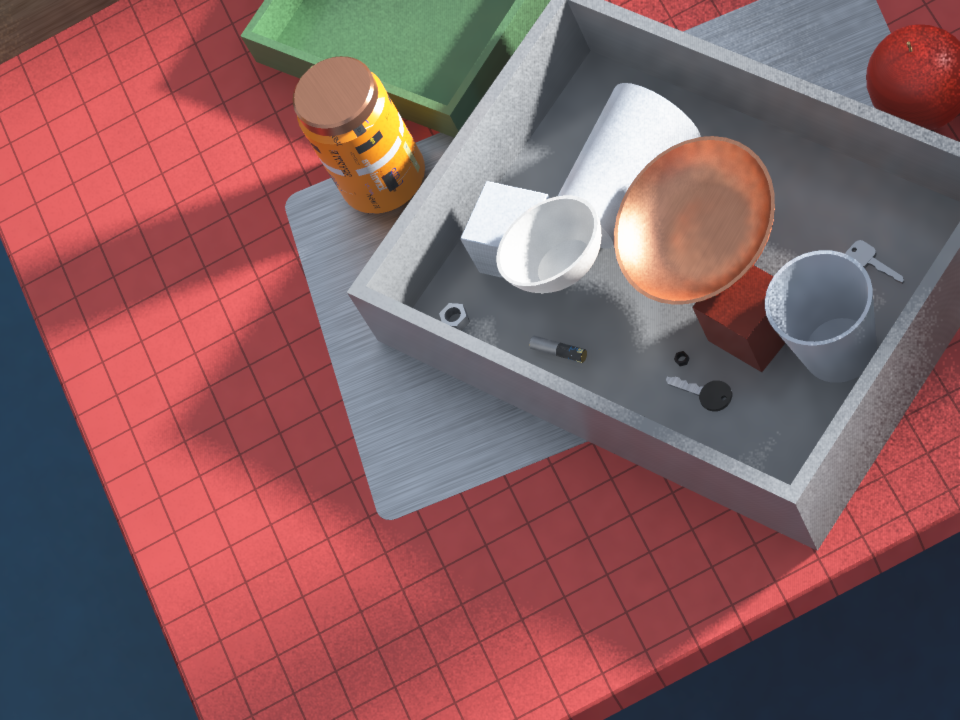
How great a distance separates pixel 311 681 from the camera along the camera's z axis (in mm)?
2493

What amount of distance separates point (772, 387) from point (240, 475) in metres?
0.412

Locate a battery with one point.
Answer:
(558, 349)

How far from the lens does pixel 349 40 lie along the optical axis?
2.765 metres

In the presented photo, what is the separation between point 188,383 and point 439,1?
376 mm

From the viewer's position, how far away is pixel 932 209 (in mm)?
2530

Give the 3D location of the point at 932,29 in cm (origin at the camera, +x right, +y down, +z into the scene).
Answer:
(33.3, -24.4, 253.2)

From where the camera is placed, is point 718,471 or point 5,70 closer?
point 718,471

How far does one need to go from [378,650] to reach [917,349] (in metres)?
0.445

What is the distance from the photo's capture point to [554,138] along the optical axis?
2660mm

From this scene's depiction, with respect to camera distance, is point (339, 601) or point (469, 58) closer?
point (339, 601)

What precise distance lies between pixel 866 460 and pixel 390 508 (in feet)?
1.180

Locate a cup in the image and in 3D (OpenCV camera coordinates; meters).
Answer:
(624, 149), at (0.107, -0.156, 2.550)

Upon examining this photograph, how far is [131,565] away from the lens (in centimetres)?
337.1

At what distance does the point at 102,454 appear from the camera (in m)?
2.643

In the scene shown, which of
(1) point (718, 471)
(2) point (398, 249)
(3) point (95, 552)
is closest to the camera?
(1) point (718, 471)

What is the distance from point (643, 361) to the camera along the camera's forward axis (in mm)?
2539

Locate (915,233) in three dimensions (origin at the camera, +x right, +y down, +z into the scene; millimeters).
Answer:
(320, -93, 2525)

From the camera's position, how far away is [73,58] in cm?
284.4
